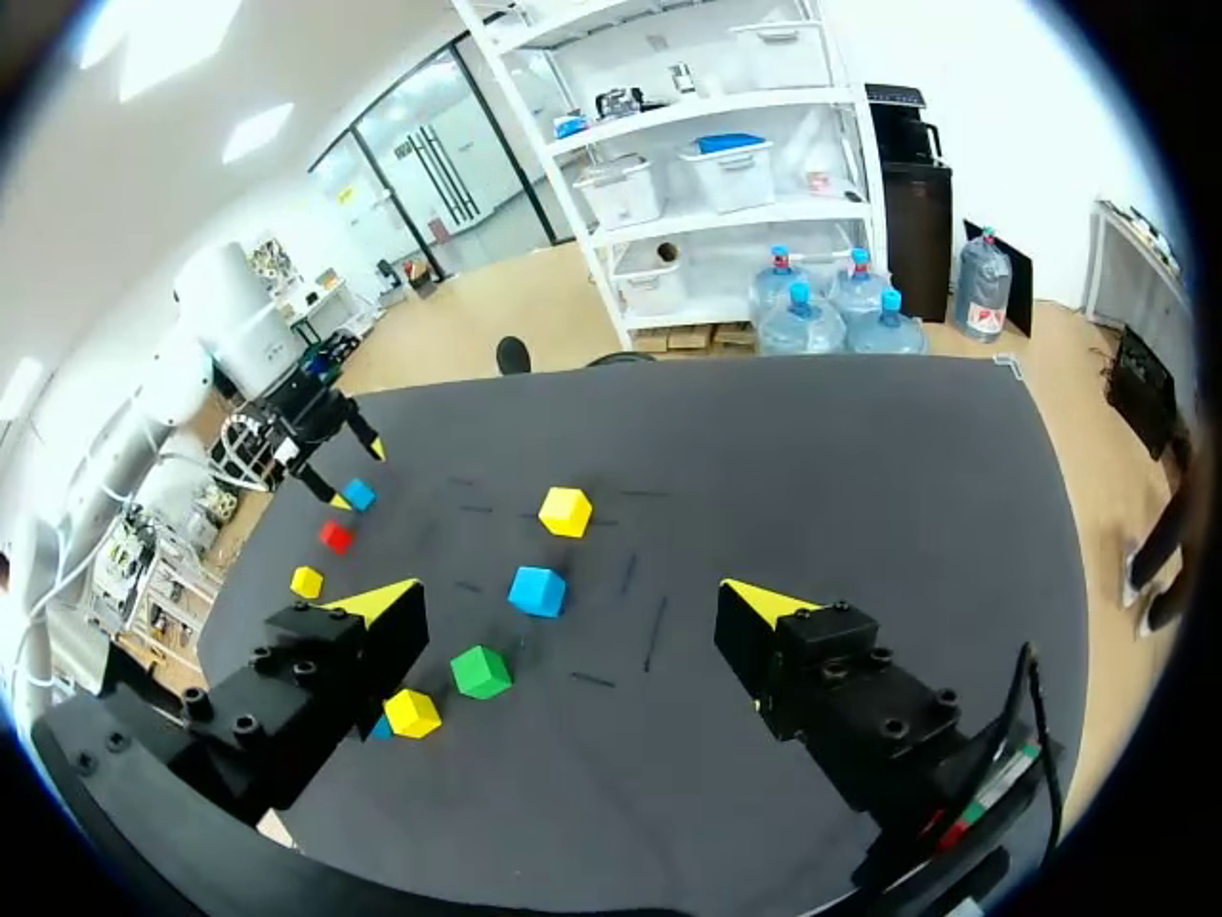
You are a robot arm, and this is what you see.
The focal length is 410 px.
The yellow cube at x=566, y=511 measures 4.0 centimeters across.
Of the pair the blue cube at x=537, y=593 and the yellow cube at x=566, y=511, the one farther out is the yellow cube.
The green cube at x=482, y=677 and the red cube at x=337, y=535 differ in depth, and the closer of them is the green cube.
